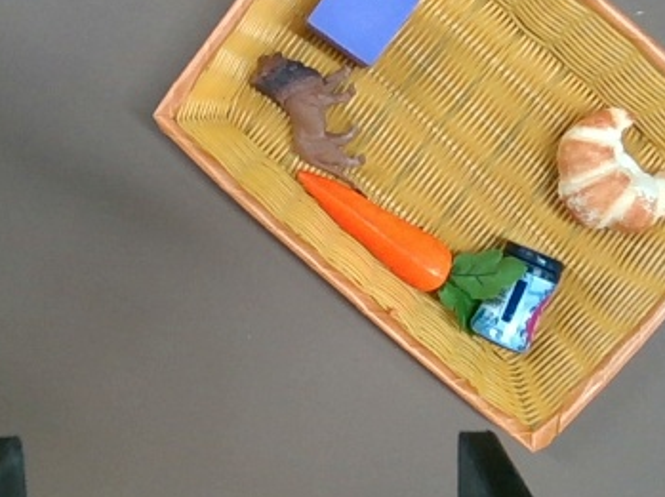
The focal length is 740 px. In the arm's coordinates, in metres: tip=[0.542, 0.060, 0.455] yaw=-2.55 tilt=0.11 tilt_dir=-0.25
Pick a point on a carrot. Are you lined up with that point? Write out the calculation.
Carrot: at (408, 250)
Spot straight below the gripper: (311, 235)
Error right in the picture ≈ 0.075 m
Error up in the picture ≈ -0.014 m
Picture right, in the arm's axes = (cos(yaw), sin(yaw)) = (cos(-2.55), sin(-2.55)) = (-0.830, -0.558)
Picture up, in the arm's axes = (-sin(yaw), cos(yaw)) = (0.558, -0.830)
Move = error right · picture right + error up · picture up = 0.075 · (-0.830, -0.558) + (-0.014) · (0.558, -0.830) = (-0.070, -0.030) m
Goal = tip + move = (0.542, 0.060) + (-0.070, -0.030) = (0.472, 0.030) m
Length of the move = √((-0.070)² + (-0.030)²) = 0.076 m
Lined up (within 0.02 m)? 0.076 ≥ 0.02, so no
